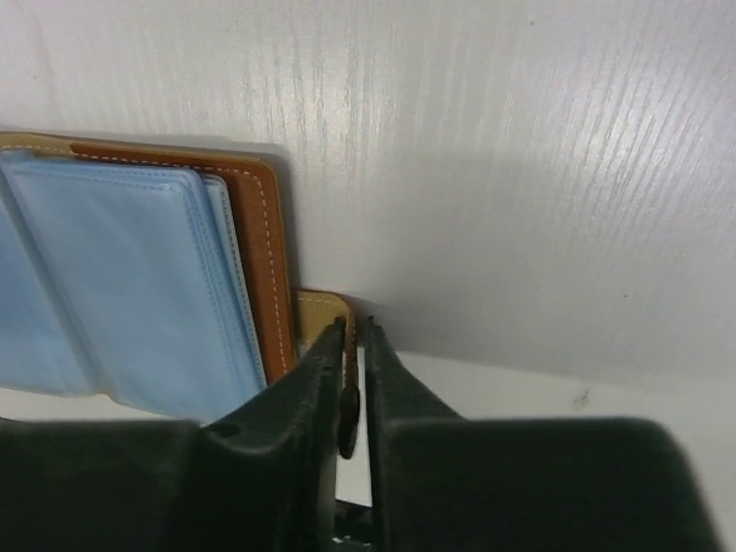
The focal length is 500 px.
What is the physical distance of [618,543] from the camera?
0.029 m

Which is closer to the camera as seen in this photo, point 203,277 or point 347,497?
point 203,277

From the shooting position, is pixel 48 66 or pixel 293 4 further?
pixel 48 66

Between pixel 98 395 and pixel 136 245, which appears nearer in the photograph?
pixel 136 245

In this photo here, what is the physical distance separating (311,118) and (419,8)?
34mm

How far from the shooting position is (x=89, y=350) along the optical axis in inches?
6.62

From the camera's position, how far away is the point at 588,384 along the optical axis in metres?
0.142

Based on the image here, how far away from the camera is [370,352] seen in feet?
0.389

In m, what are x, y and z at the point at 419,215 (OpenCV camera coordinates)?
(0.013, -0.015, 0.124)

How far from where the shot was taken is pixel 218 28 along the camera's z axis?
0.109m

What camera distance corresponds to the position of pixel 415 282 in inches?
5.34

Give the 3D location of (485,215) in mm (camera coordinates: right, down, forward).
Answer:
(29, -15, 120)

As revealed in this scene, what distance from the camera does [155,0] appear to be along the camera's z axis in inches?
4.29

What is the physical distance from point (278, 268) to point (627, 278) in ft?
0.294

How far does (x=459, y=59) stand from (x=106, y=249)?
0.105 meters

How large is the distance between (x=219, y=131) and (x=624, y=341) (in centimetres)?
11.9

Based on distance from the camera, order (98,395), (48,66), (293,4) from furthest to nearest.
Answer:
(98,395) → (48,66) → (293,4)

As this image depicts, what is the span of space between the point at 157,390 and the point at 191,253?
68 mm

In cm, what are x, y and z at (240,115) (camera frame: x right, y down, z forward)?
(-3.1, -3.9, 12.0)

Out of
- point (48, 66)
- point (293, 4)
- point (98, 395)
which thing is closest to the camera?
point (293, 4)

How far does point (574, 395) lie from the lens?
14.6cm

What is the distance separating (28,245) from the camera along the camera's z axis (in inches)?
5.65

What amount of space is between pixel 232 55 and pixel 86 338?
10.9 cm
